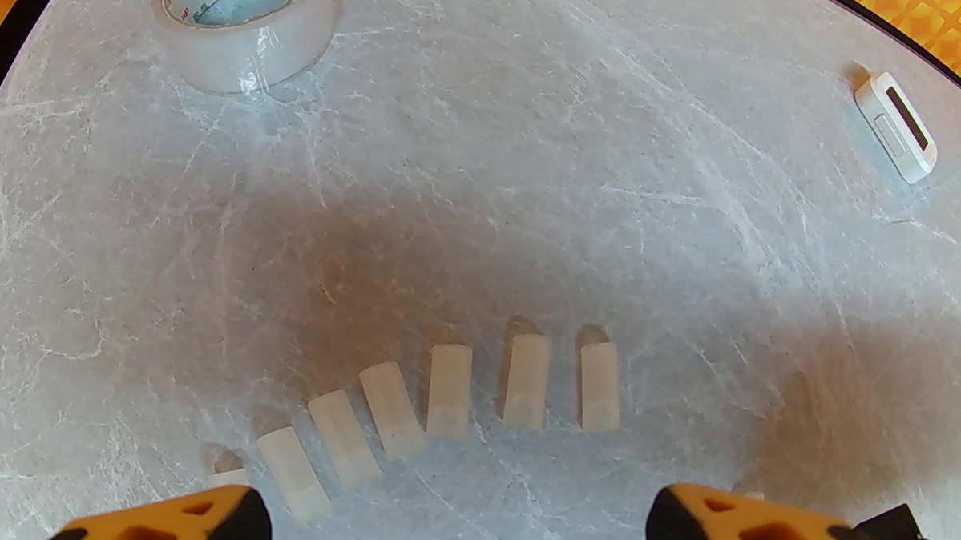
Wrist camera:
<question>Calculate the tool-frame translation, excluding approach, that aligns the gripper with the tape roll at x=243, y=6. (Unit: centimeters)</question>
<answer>10 cm left; 8 cm up</answer>
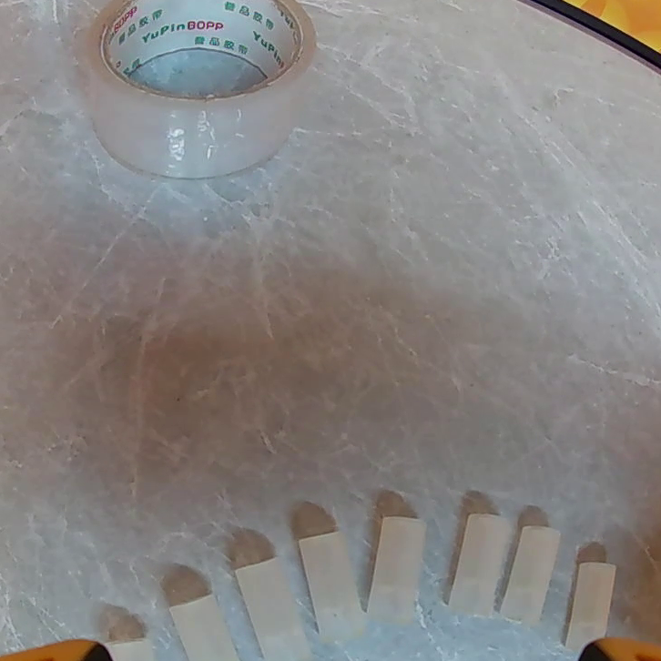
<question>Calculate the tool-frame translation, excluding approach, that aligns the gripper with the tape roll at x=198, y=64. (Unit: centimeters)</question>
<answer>5 cm left; 9 cm up</answer>
